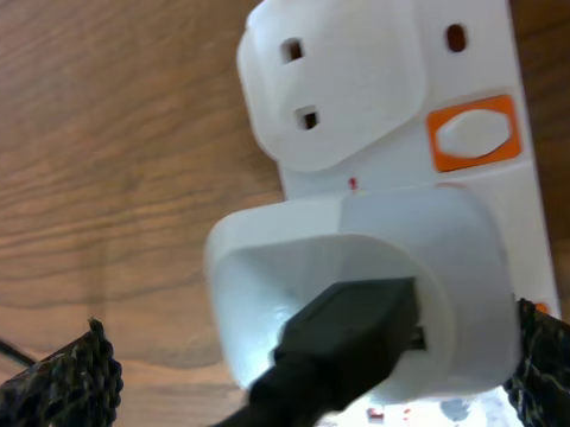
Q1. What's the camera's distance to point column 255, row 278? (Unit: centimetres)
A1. 8.6 cm

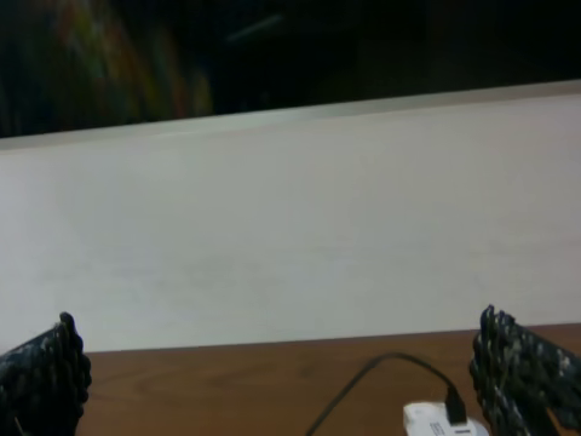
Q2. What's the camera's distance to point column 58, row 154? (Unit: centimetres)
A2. 61.0 cm

